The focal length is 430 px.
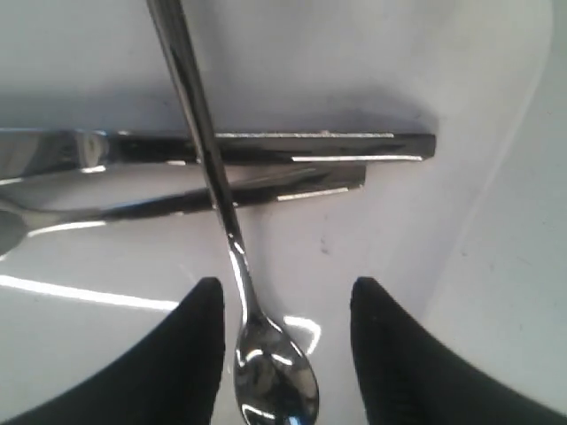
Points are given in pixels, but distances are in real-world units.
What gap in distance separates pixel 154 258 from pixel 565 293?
186mm

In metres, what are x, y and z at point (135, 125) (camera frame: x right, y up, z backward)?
(-0.042, 0.019, -0.125)

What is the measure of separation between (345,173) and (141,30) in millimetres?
76

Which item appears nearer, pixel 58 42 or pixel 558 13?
pixel 58 42

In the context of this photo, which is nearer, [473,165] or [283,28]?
[283,28]

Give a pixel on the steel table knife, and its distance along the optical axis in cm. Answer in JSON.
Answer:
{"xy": [319, 141], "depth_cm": 14.0}

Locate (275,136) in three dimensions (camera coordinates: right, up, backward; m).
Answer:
(-0.002, 0.018, -0.137)

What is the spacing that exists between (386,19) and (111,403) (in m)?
0.13

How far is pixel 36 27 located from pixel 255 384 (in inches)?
4.92

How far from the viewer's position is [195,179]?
134 millimetres

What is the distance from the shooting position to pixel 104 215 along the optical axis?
129 mm

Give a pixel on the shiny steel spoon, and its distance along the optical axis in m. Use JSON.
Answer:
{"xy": [270, 382], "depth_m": 0.148}

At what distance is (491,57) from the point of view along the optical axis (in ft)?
0.50

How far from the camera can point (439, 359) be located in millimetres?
77

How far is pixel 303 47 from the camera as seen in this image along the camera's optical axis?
0.437 ft

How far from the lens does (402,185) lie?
157 millimetres

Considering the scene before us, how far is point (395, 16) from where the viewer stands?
0.14m

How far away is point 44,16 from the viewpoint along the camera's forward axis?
11.3cm

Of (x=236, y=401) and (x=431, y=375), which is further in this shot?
(x=236, y=401)
